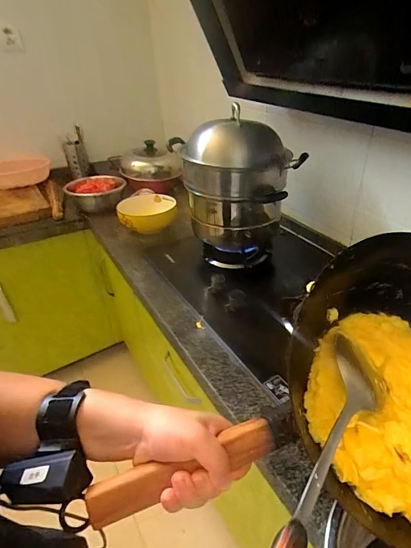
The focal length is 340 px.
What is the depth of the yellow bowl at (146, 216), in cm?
117.6
